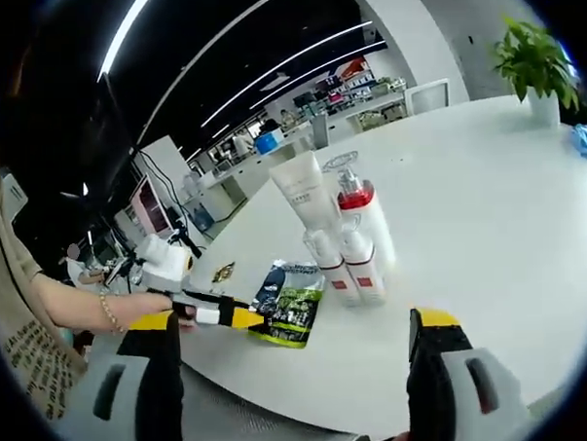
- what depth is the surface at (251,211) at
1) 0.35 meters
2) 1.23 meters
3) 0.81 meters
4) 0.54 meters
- 3) 0.81 meters
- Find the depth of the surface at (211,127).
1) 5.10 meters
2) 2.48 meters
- 1) 5.10 meters
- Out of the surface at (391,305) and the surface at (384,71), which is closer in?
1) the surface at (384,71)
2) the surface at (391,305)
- 2) the surface at (391,305)
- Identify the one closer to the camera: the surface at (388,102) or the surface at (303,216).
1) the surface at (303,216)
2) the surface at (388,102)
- 1) the surface at (303,216)
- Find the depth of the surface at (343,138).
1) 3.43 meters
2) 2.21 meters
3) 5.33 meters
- 2) 2.21 meters
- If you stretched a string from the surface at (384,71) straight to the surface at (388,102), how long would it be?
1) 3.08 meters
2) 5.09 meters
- 1) 3.08 meters
